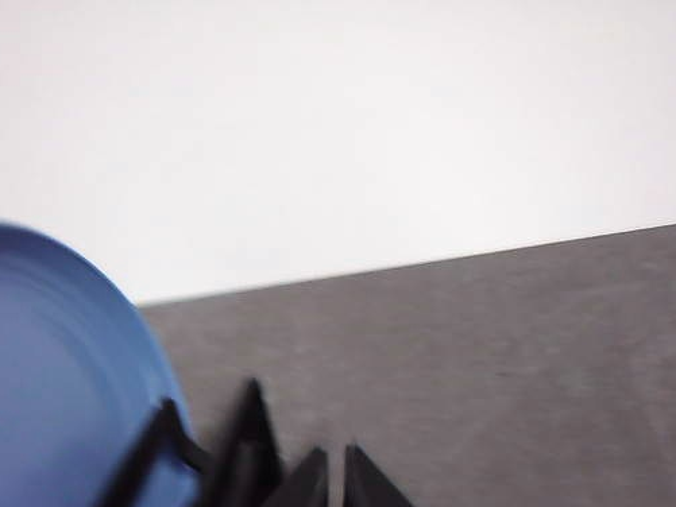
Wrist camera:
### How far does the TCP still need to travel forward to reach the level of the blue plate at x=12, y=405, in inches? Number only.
6.7

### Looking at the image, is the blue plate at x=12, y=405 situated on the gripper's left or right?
left

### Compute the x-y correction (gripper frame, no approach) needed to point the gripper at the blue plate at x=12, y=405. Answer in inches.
left by 6.4, down by 3.1

